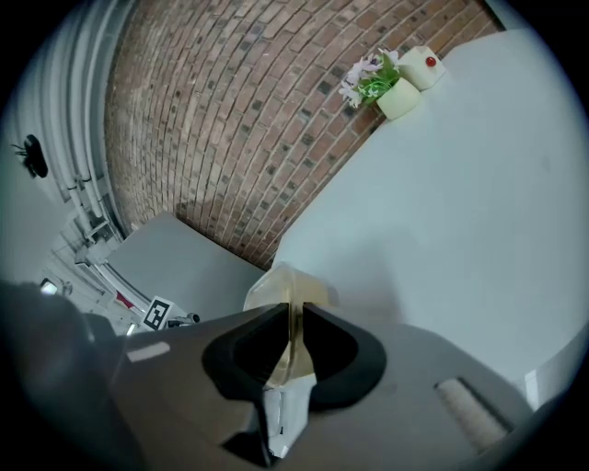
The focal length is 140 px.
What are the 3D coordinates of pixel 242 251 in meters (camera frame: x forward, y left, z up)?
(0.942, 0.365, -0.119)

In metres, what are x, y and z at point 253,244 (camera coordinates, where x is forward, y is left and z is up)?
(0.875, 0.263, -0.062)

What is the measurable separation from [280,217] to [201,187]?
474mm

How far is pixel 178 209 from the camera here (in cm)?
78.9

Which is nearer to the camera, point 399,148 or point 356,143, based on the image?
point 399,148

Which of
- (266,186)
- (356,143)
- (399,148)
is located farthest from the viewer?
(266,186)

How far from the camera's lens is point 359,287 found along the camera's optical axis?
7.25 inches

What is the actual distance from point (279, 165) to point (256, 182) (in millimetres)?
139

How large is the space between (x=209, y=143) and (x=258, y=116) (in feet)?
0.868

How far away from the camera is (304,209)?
2.162ft

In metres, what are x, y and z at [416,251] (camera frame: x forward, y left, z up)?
(0.133, -0.145, -0.020)

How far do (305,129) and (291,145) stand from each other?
82mm

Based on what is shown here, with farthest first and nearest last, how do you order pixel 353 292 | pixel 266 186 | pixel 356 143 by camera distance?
pixel 266 186, pixel 356 143, pixel 353 292

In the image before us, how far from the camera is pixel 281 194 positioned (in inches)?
24.76

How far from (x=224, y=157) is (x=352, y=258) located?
655 mm

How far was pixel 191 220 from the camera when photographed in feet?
2.729

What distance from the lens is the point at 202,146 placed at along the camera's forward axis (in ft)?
1.699

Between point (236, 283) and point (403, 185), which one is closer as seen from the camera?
point (403, 185)

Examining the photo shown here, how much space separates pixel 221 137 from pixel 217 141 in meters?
0.027

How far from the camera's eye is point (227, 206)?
71.7cm

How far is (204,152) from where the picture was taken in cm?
53.5

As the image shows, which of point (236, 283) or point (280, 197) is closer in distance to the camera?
point (280, 197)

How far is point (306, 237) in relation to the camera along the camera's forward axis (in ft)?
1.519
